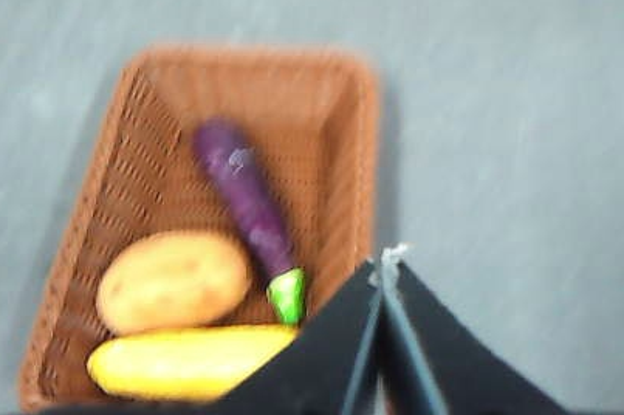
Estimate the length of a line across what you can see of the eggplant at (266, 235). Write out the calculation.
Real size ≈ 15.7 cm
Opposite edges: (208, 120), (304, 310)
Size in the image = √((304 − 208)² + (310 − 120)²) = 213 px
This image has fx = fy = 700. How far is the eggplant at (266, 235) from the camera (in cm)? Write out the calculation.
Depth = focal length × real size ÷ size in the image = 700 × 15.7 ÷ 213 = 51.6 cm
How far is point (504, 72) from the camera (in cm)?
63.1
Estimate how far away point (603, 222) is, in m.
0.540
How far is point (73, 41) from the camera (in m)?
0.630
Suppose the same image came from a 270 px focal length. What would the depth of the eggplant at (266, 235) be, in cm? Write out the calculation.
Depth = focal length × real size ÷ size in the image = 270 × 15.7 ÷ 213 = 19.9 cm
